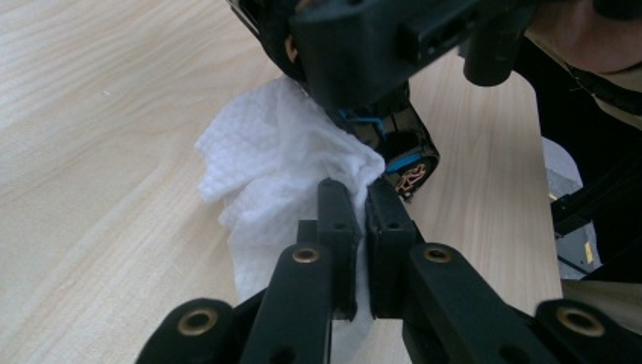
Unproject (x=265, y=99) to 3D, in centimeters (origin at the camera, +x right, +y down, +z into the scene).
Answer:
(-2.1, -3.1, 12.3)

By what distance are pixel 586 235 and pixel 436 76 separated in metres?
1.480

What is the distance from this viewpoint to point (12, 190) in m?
0.129

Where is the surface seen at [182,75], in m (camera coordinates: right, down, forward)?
(-0.083, -0.064, 0.196)

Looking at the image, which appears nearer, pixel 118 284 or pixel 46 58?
pixel 118 284

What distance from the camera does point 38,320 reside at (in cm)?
11.0

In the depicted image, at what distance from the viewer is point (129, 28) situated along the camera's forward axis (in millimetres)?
204

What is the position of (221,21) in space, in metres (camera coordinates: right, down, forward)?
(-0.073, -0.117, 0.239)

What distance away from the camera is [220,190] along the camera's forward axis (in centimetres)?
12.8

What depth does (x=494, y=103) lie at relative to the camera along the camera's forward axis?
31.1 cm

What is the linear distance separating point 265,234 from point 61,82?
14.3 cm

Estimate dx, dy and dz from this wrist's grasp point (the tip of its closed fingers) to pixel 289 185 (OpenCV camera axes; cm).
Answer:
(-2.0, -0.1, -0.6)

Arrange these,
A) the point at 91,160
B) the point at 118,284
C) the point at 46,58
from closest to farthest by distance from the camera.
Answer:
the point at 118,284 → the point at 91,160 → the point at 46,58

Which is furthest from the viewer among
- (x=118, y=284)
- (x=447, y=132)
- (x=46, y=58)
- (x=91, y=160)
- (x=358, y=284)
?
(x=447, y=132)

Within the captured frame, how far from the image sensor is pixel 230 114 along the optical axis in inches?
4.88

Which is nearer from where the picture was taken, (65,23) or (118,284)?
(118,284)

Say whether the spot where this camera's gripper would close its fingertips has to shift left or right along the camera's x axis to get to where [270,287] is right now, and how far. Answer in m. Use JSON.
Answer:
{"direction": "left", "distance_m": 0.019}

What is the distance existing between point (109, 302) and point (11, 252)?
0.039 m

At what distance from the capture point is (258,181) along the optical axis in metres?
0.113

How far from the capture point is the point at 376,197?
90 mm

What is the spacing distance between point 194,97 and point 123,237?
9.1cm

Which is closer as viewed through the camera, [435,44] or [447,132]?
[435,44]

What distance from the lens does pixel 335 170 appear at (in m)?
0.102

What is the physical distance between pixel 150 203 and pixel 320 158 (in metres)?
0.087

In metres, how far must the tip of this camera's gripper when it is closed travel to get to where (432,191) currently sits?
0.116

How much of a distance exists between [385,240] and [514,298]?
15.1 centimetres

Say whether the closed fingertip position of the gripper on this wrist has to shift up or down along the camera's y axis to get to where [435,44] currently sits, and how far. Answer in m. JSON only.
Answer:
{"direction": "up", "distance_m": 0.028}
